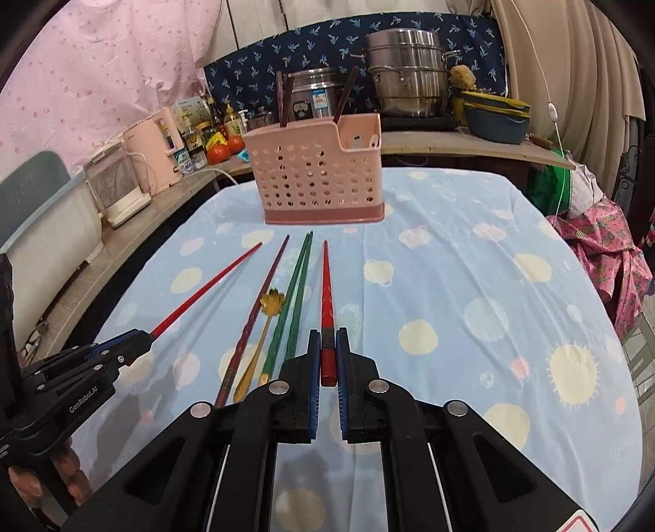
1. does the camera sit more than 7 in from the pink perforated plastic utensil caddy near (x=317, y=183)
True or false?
True
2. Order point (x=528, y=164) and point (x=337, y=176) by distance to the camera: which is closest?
point (x=337, y=176)
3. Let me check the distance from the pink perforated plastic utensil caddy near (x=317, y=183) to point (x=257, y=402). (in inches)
11.9
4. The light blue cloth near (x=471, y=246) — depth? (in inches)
10.8
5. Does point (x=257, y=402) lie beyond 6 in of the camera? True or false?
False
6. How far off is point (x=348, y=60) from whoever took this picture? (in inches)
32.2
